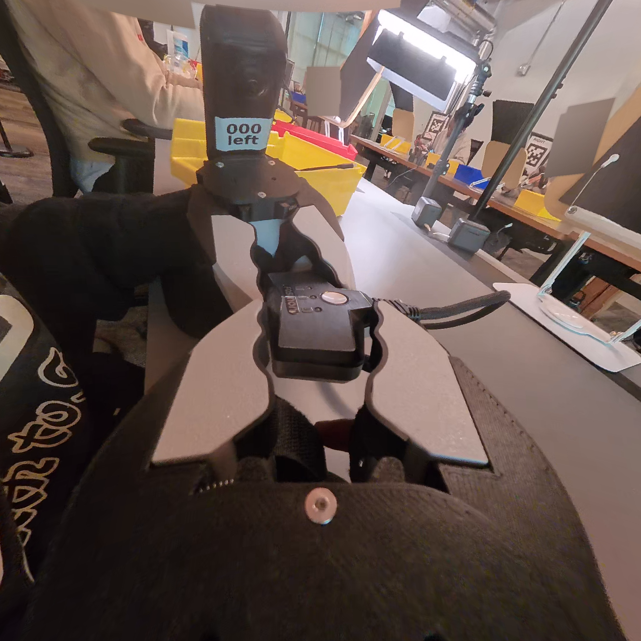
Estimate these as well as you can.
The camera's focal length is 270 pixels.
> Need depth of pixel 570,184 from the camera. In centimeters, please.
Approx. 46.3 cm.
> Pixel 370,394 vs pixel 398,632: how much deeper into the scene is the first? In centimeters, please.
Approx. 4.1 cm.
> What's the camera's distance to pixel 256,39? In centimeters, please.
Approx. 13.9 cm.
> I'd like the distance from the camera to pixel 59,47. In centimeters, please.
Approx. 62.4 cm.
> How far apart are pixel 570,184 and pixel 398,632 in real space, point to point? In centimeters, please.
Approx. 66.0 cm.
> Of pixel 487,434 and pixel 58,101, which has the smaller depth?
Pixel 487,434.
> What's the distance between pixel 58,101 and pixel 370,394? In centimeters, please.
Approx. 109.3 cm.
